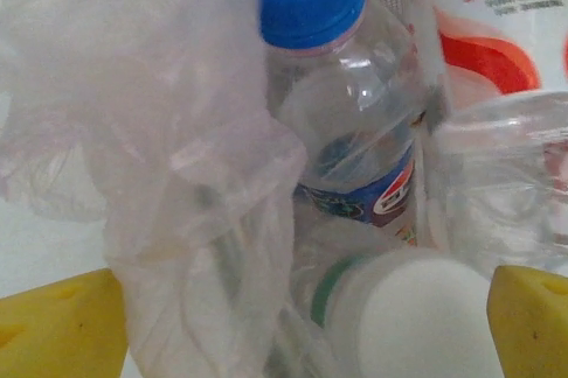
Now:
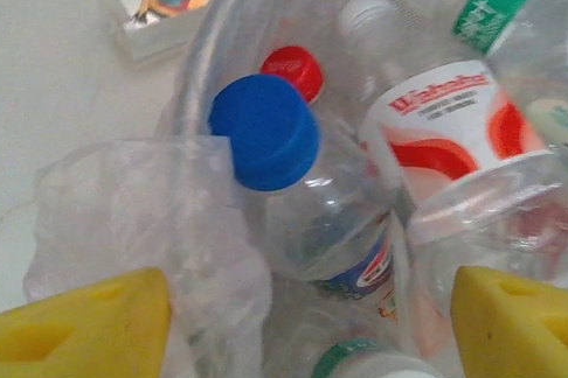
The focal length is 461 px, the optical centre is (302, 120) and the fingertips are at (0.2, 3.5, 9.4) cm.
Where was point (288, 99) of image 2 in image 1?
out of view
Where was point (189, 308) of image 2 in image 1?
[198, 156]
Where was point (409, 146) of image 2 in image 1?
[462, 41]
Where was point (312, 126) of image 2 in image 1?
out of view
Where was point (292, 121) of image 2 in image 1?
out of view
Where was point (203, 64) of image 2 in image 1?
out of view
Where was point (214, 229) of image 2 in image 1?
[231, 63]
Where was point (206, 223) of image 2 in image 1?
[222, 45]
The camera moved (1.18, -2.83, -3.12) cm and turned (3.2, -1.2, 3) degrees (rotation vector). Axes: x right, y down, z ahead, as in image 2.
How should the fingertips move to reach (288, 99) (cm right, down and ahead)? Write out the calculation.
Match in image 1: out of view, so can't triangulate
Depth: about 13.4 cm
Right of the camera = (x - centre x) * depth / focal length = (288 - 302) * 13.4 / 461 = -0.4 cm
Down from the camera = (y - centre y) * depth / focal length = (99 - 120) * 13.4 / 461 = -0.6 cm
From the fingertips = (right, down, depth) - fingertips = (-0.4, -0.6, 13.4) - (0.2, 3.5, 9.4) = (-0.6, -4.1, 4.0) cm
Is that point where the fingertips would close? no
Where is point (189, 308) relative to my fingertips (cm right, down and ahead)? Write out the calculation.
Match in image 1: (198, 156)
Lens distortion: small
Without the rotation = (198, 156) rotated by (-3.2, 1.2, -3) degrees = (210, 187)
Shift in y = 187 - 308 = -121 px
Pixels from centre = 187 - 120 = 67 px
Depth = (focal length * move down - pixels from centre * move ahead) / shift = (461 * (-2.83) - 67 * (-3.12)) / (-121) = (-1304.63 - (-209.04)) / (-121) = -1095.59 / (-121) = 9.1 cm
Right of the camera = (x - centre x) * depth / focal length = (189 - 302) * 9.1 / 461 = -2.2 cm
Down from the camera = (y - centre y) * depth / focal length = (308 - 120) * 9.1 / 461 = 3.7 cm
From the fingertips = (right, down, depth) - fingertips = (-2.2, 3.7, 9.1) - (0.2, 3.5, 9.4) = (-2.4, 0.2, -0.3) cm
Is that point where the fingertips would close? maybe
